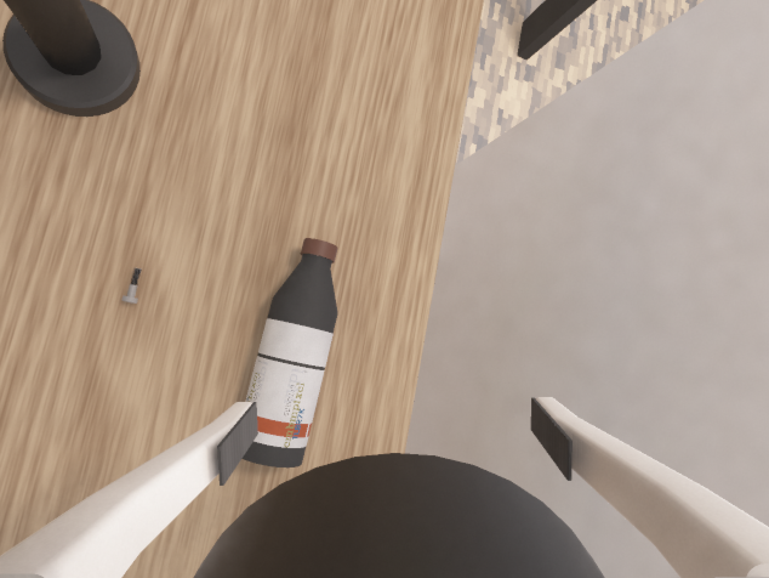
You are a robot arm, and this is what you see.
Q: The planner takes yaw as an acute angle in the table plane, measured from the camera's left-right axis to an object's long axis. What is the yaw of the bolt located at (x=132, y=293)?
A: Approx. 79°.
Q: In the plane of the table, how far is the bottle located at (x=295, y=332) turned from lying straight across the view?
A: Approx. 77°.
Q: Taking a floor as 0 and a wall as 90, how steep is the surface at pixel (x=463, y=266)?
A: Approx. 90°.
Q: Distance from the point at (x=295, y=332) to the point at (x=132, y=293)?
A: Approx. 13.4 cm.
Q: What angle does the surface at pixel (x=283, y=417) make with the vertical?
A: Approx. 90°.
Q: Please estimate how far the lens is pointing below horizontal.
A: Approx. 71°.
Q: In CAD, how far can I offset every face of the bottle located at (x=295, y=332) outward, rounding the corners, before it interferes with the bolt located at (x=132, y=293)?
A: Approx. 10.2 cm.
